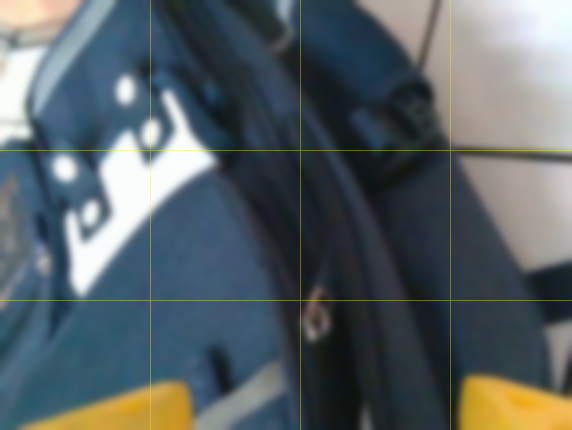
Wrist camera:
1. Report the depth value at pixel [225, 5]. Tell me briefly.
Around 244 mm.
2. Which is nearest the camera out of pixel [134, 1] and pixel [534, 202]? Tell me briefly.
Going with pixel [534, 202].
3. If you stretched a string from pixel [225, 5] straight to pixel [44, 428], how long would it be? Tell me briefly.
223 mm or so.
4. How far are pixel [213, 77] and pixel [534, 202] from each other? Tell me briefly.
About 156 mm.
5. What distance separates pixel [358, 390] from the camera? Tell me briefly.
Pixel [358, 390] sits about 136 mm away.
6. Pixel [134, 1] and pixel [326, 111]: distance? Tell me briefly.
About 137 mm, straight-line.
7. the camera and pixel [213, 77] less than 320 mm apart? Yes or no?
yes
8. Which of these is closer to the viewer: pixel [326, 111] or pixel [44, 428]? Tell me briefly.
Pixel [44, 428] is closer to the camera.
